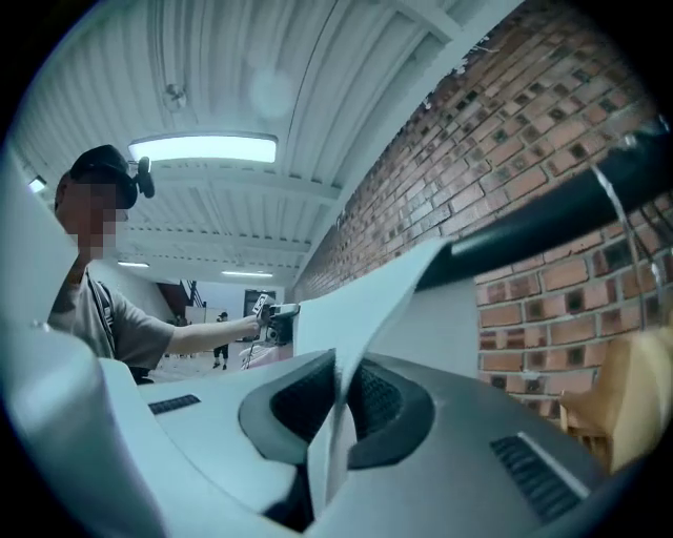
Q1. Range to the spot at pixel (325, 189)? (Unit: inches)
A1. Around 64.8 inches

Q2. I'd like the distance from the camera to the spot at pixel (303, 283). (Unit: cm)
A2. Around 304.5 centimeters

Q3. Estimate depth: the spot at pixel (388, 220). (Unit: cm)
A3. Around 78.5 centimeters

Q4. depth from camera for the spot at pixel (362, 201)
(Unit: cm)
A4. Around 106.2 centimeters

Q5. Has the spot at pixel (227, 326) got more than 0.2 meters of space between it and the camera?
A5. Yes

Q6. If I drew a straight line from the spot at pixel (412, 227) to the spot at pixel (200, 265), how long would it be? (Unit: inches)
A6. Around 190.9 inches

